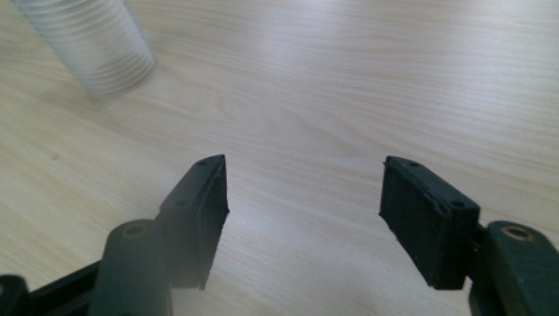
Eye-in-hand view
Query: Let me know the depth of the cups at (92, 45).
Result: about 8.7 inches
Query: Give the depth of the point at (261, 144) relative to the camera.
Result: about 7.9 inches
Query: What distance separates the point at (315, 91) from the camera?
Result: about 8.9 inches
Query: Looking at this photo, would you say the point at (179, 216) is nearer to the camera than the point at (526, 62)? True or false?
Result: true
Query: What's farther from the viewpoint: the point at (77, 244) or the point at (410, 19)?
Result: the point at (410, 19)
Query: How far from the camera would you say the point at (212, 170) is?
Result: about 3.6 inches
Query: For the log: distance between the point at (526, 62) and the cups at (92, 45)?
Result: about 13.2 inches
